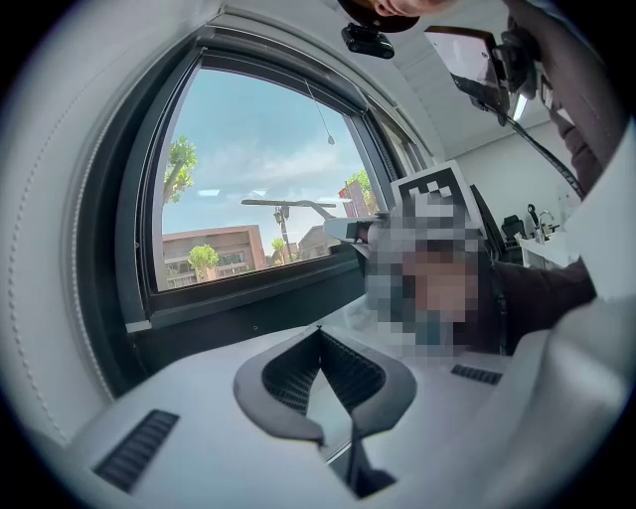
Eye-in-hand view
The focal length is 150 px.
pixel (321,296)/pixel (224,335) farther from lens	pixel (321,296)
depth excess of pixel (397,131) over pixel (191,333)	145.6 cm
Euclidean pixel (214,194)–pixel (191,333)	27.5 cm
pixel (261,372) or pixel (214,194) farther away	pixel (214,194)
spatial distance pixel (197,310) to pixel (397,131)	261.1 cm
pixel (197,310) camera distance	14.4 cm
